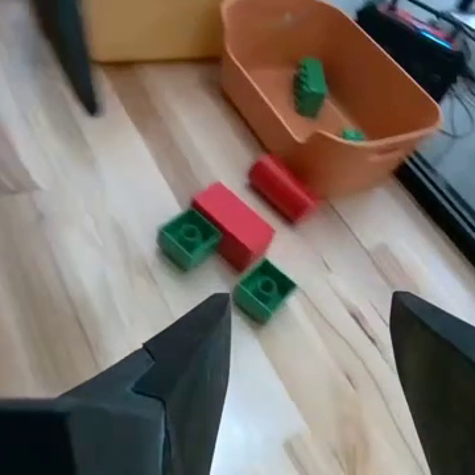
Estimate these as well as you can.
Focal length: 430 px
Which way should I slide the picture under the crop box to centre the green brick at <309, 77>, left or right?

Left

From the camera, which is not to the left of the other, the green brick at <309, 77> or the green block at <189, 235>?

The green brick

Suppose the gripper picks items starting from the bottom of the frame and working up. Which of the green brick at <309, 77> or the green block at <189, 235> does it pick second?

The green brick

